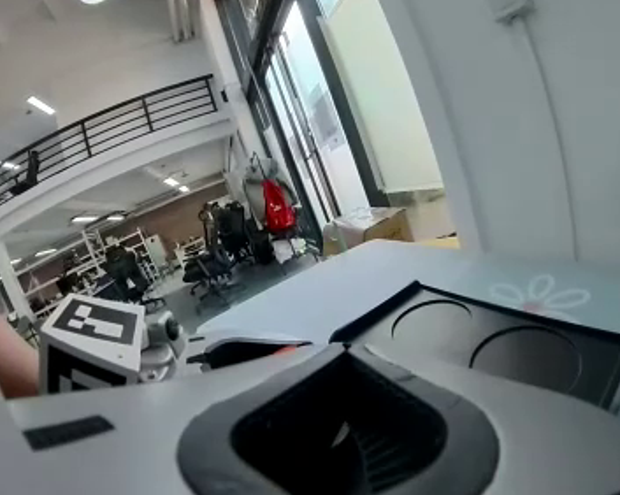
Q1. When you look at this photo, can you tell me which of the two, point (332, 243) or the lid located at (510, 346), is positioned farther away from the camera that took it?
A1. point (332, 243)

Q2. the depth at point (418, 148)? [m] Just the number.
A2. 1.28

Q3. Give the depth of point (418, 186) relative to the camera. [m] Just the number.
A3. 1.43

